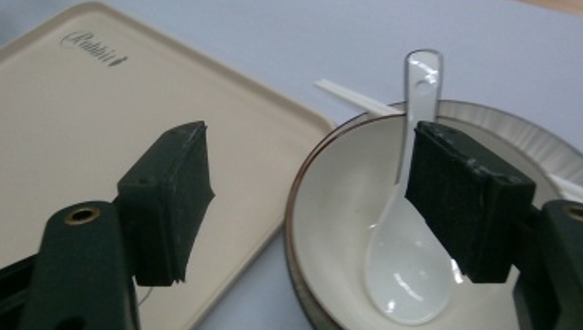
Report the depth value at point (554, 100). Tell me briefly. Roughly 25.7 cm from the viewpoint.
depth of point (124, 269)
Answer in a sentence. The camera is 6.0 cm from point (124, 269).
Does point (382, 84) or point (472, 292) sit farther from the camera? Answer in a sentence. Point (382, 84) is the farther one.
